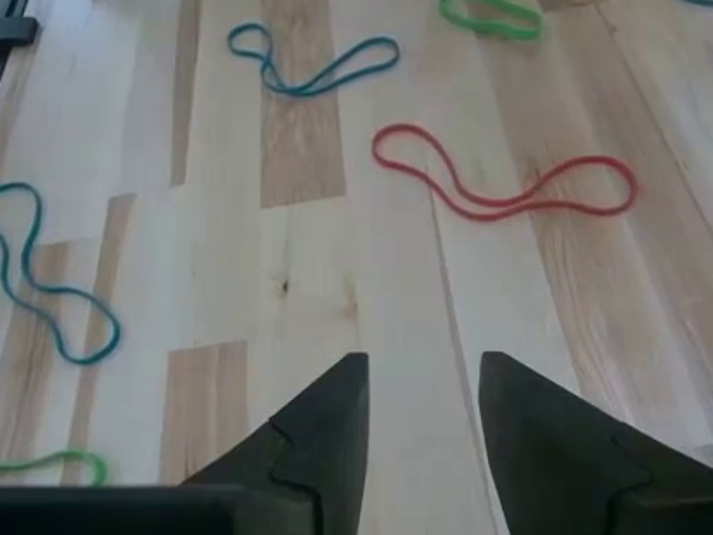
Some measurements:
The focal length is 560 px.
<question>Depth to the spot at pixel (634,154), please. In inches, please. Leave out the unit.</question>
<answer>11.0</answer>
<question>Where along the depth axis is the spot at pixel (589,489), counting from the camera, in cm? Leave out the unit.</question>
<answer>6.3</answer>
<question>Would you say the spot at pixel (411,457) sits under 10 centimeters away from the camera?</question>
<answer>Nope.</answer>
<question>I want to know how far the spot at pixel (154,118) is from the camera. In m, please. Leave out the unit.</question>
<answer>0.350</answer>
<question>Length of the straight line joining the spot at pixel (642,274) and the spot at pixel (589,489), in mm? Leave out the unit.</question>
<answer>211</answer>
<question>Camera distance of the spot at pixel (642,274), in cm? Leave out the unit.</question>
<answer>24.7</answer>
